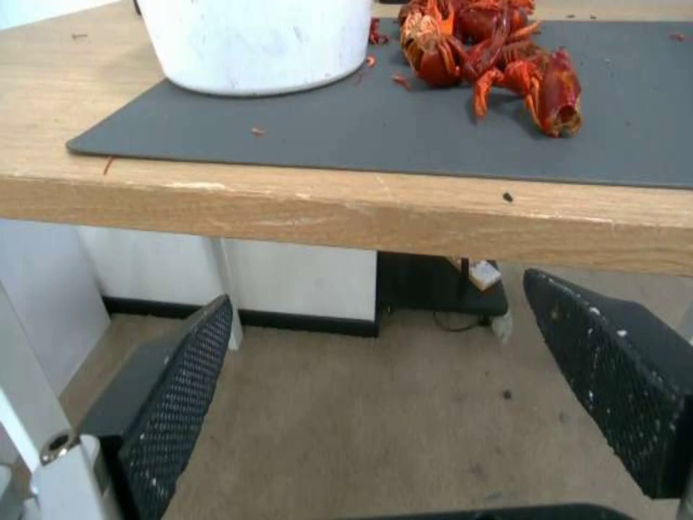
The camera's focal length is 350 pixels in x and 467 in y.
Prompt: Less than 20 cm from the camera: is that where point 245,88 is? True or false?
Response: false

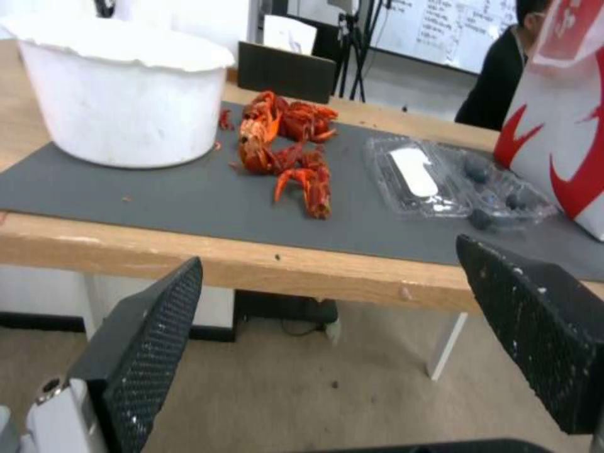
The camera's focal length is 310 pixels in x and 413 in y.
Prompt: Less than 270 cm from the camera: is that where point 451,374 is? True or false?
Response: true

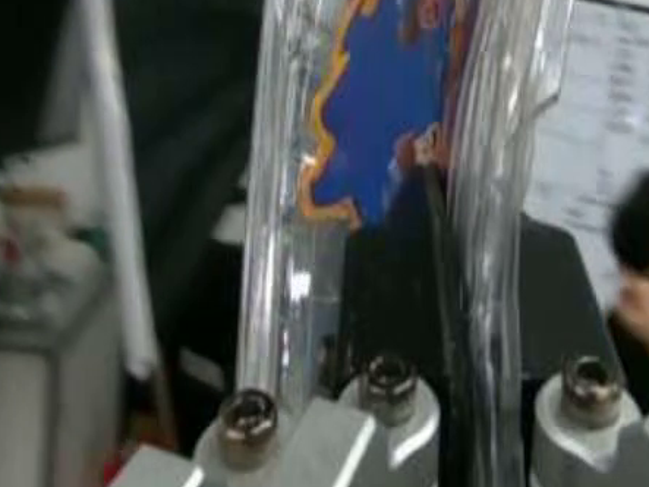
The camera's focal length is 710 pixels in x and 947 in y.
Prompt: Less than 80 cm from the camera: is that where point 189,245 is? True or false?
Response: false

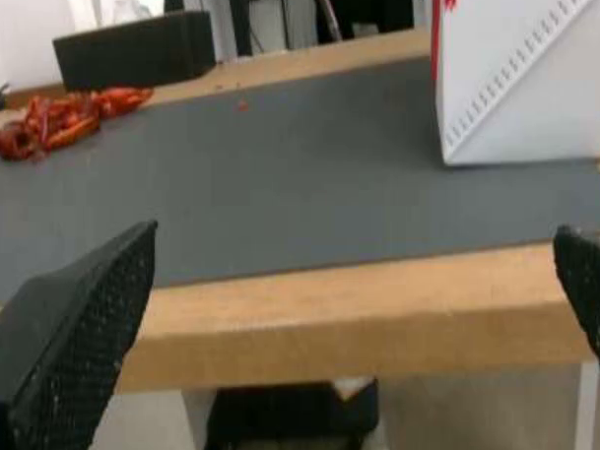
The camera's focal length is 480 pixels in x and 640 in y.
Prompt: Less than 50 cm from the camera: is that where point 494,106 is? True or false?
Response: true

